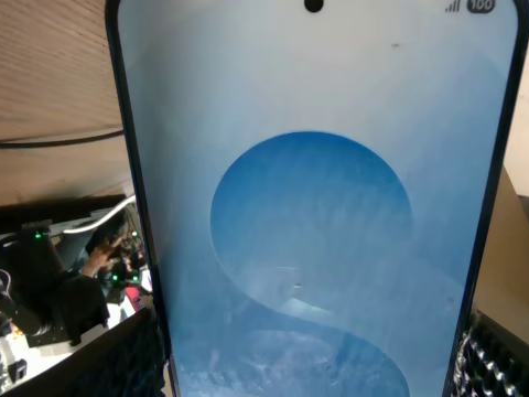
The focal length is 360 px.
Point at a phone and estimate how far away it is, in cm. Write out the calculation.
Pixel: (317, 110)
Endpoints: (138, 198), (493, 198)
Apparent span = 493 − 138 = 355 px
True span ≈ 7.6 cm
Depth = focal length × true span ÷ apparent span = 360 × 7.6 ÷ 355 = 7.7 cm
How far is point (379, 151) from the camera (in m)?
0.073
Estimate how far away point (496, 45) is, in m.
0.066
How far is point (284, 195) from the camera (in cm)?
7.7
